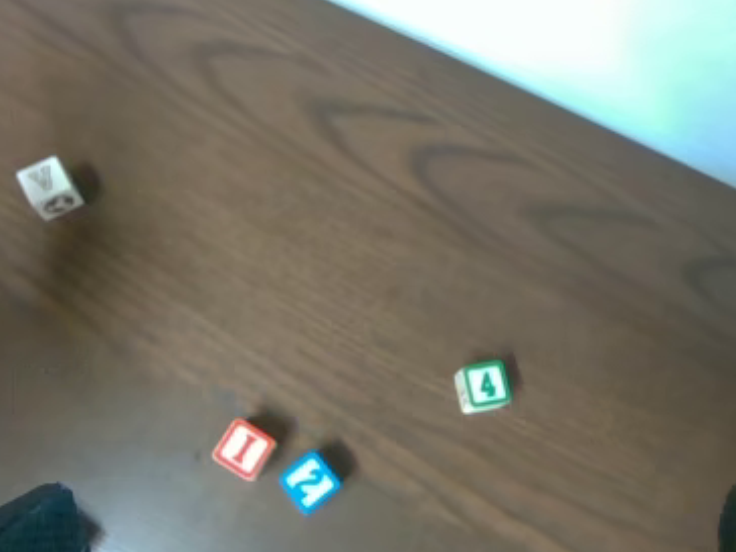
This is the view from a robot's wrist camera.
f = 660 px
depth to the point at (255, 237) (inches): 20.0
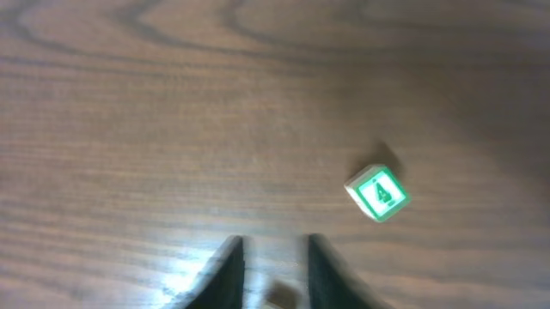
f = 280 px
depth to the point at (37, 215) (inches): 9.6
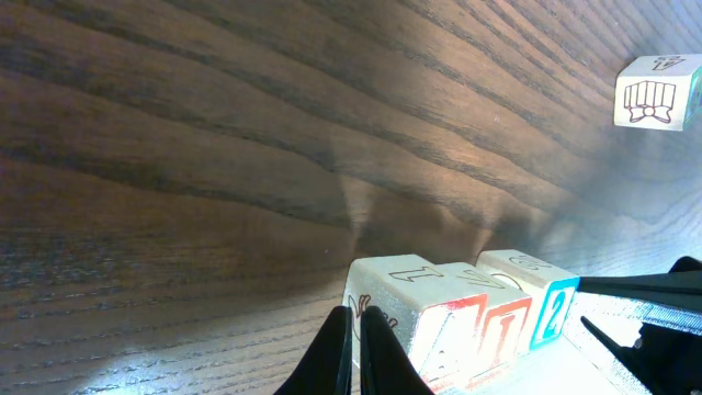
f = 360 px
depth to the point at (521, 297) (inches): 4.6
